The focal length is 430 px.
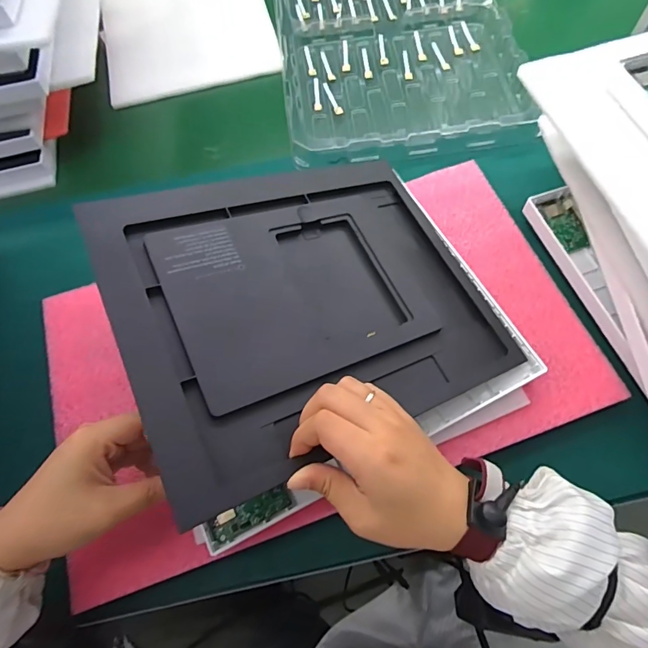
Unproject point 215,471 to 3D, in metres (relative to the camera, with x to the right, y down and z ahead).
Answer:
(-0.067, 0.090, 0.265)

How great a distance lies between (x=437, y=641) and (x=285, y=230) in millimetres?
490

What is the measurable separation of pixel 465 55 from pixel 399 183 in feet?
0.95

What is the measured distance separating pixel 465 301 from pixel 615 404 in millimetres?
154

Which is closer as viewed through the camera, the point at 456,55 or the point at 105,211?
the point at 105,211

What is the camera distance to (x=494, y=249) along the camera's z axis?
44.0cm

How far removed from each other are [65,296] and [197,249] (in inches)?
7.71

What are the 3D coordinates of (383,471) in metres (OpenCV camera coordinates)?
(0.034, 0.083, 0.243)

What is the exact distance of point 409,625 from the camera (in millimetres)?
491

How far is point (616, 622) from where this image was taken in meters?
0.25

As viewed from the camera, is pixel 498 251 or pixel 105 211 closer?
pixel 105 211

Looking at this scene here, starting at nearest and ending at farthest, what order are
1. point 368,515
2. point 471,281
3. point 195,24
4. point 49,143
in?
1. point 368,515
2. point 471,281
3. point 49,143
4. point 195,24

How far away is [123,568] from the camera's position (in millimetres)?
340

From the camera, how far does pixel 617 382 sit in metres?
0.37

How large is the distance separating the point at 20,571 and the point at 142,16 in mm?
740

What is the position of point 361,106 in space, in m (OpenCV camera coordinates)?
(0.049, -0.283, 0.559)

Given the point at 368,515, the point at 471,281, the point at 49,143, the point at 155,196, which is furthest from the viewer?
the point at 49,143

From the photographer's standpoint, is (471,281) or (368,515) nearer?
(368,515)

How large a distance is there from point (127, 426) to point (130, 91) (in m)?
0.54

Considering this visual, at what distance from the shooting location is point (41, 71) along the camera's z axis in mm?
469

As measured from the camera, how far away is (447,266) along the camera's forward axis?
15.77 inches

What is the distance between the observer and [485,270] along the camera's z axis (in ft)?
1.42

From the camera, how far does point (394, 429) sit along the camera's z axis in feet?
0.85
